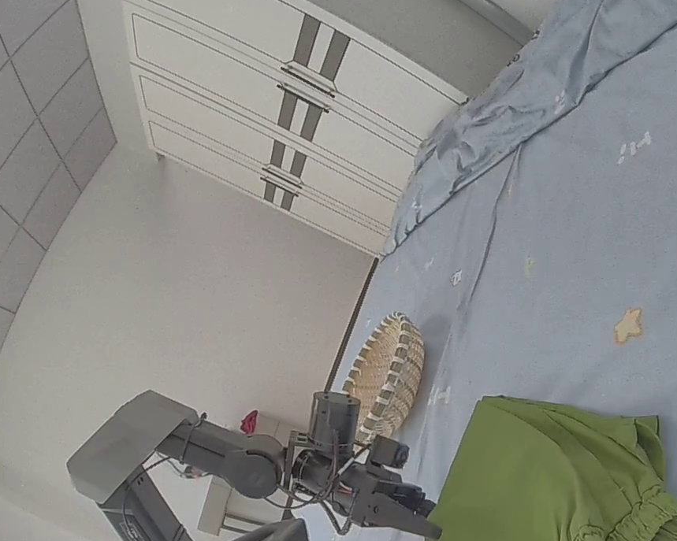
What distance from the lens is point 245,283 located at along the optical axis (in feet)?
12.730

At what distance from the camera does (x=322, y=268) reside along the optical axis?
13.267 feet

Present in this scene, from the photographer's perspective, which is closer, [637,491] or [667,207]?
[637,491]

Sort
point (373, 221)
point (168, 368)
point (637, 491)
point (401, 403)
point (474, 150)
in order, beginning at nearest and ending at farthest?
point (637, 491) < point (401, 403) < point (474, 150) < point (373, 221) < point (168, 368)

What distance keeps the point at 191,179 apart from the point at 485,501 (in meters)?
4.153

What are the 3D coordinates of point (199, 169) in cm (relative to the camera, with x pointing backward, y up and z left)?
(-274.9, 64.9, 91.6)

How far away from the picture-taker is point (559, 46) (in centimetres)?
63.6

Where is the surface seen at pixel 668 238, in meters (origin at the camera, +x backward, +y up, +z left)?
(-0.277, 0.037, -0.279)

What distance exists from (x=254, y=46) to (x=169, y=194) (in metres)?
2.665

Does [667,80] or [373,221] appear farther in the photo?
[373,221]

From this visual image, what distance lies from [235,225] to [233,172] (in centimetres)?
143.7

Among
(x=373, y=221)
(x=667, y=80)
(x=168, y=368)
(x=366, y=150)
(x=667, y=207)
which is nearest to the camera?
(x=667, y=207)

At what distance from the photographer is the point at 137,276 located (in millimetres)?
3749

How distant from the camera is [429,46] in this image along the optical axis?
1402mm

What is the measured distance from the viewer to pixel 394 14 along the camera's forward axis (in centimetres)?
140.6

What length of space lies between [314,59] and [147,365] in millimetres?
2994

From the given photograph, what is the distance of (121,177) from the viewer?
155.75 inches

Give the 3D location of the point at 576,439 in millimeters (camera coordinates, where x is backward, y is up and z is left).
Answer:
(-260, -131, -177)

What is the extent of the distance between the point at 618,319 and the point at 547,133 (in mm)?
465

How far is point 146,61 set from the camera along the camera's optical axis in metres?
1.955

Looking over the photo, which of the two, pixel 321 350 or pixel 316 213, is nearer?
pixel 316 213

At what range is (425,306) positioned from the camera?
0.831m

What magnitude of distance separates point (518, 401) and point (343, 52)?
1.449 meters
